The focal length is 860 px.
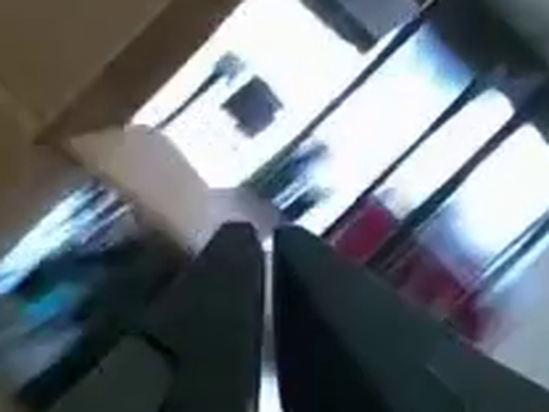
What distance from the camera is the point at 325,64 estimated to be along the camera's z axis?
3756 millimetres

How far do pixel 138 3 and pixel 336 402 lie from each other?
186 mm

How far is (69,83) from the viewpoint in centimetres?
24.0

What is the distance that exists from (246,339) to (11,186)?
0.179 meters

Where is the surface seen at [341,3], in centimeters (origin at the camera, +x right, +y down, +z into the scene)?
(29.7, -91.5, 384.1)

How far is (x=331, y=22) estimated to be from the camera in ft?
12.621

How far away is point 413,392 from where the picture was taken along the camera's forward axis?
6.8 cm

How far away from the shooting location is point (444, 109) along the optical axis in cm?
389.4

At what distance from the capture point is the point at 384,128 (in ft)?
12.688

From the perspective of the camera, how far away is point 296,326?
0.292 ft

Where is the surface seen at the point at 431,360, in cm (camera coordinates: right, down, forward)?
(1.2, 1.2, 7.2)

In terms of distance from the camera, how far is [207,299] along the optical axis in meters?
0.082

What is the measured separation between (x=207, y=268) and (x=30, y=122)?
0.530 ft

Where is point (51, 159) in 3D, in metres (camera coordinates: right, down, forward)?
(-0.067, -0.014, 0.249)

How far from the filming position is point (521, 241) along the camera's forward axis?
3.965m
